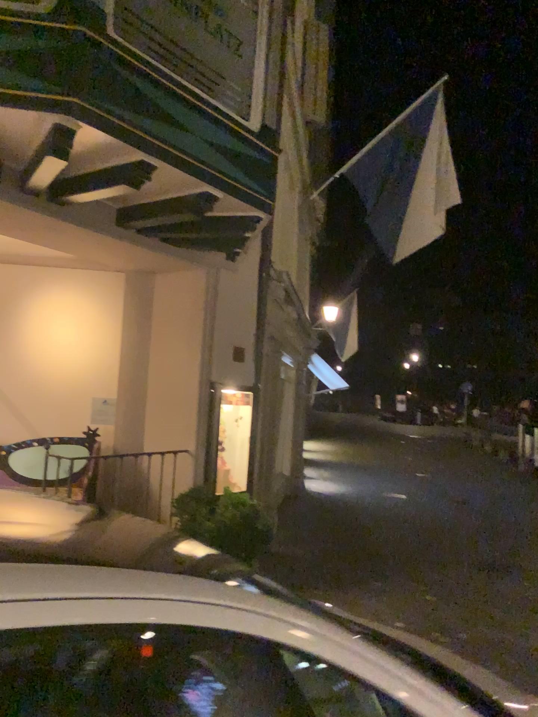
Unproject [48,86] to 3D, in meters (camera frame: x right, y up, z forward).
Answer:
(-1.09, 1.30, 2.94)

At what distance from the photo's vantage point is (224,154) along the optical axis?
3.89 meters

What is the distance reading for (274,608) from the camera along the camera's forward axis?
1.09 metres

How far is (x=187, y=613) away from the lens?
955 mm

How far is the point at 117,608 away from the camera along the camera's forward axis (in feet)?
2.96

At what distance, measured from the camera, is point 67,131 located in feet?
10.0

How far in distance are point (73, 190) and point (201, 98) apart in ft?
3.23

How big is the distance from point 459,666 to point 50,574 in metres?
1.55

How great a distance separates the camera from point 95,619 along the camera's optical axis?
0.88 meters

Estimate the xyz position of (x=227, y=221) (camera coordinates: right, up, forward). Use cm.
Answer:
(-30, 94, 434)

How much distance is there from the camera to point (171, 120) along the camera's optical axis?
3.48m

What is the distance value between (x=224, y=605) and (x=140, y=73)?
3049 millimetres

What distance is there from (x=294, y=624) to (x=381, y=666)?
18 cm

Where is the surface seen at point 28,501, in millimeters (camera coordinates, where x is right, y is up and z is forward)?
(-561, -352, 1393)

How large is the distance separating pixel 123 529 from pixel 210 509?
3.42 m

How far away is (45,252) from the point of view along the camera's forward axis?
4.85 metres

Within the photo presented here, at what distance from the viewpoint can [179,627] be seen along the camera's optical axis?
3.09 feet
